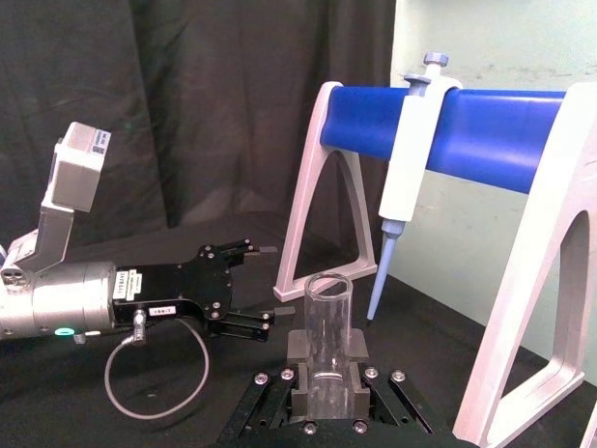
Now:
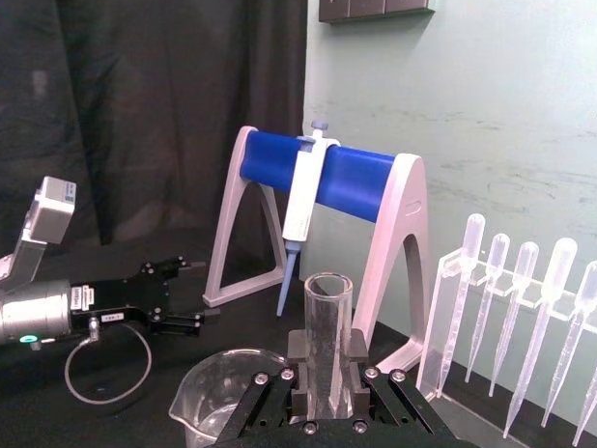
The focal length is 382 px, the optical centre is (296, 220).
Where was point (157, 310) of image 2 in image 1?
[216, 305]
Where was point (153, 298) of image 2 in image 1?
[211, 290]
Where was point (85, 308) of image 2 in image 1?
[130, 298]
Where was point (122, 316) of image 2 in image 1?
[173, 310]
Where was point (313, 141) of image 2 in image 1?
[427, 81]
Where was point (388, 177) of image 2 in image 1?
[555, 121]
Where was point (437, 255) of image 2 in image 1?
hidden
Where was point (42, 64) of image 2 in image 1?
[108, 29]
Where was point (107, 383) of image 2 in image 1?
[160, 389]
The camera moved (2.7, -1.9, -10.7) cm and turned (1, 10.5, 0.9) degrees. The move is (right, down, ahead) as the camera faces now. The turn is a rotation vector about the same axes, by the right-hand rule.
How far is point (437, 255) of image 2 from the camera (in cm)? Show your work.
In image 1: hidden, so can't triangulate
Estimated depth ~ 82.2 cm
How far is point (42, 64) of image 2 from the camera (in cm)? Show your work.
In image 1: (108, 29)
Lens distortion: small
Corrected for the turn = (108, 29) rotated by (-1, -10.5, -0.9) degrees = (10, 19)
Disparity in y = 19 - 64 = -45 px
Pixels from centre = 19 - 220 = -201 px
Depth = (focal length * move down - pixels from centre * move ahead) / disparity = (382 * (-1.9) - (-201) * (-10.7)) / (-45) = (-725.8 - 2150.7) / (-45) = -2876.5 / (-45) = 63.9 cm
